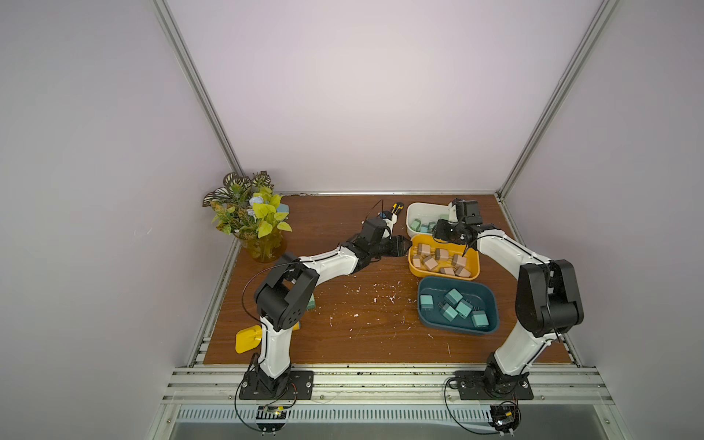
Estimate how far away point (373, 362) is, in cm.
78.7
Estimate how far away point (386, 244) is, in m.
0.818
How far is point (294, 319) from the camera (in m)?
0.528
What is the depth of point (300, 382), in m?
0.751
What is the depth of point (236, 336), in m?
0.836
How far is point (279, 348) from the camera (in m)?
0.588
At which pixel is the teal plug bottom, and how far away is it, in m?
(449, 313), 0.837 m
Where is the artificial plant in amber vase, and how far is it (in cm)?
(253, 214), 82.1 cm
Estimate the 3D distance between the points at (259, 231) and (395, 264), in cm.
49.2
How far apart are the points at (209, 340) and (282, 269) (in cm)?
53.2
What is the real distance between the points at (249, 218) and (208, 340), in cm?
40.6
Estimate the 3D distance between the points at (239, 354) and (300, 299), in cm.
47.9
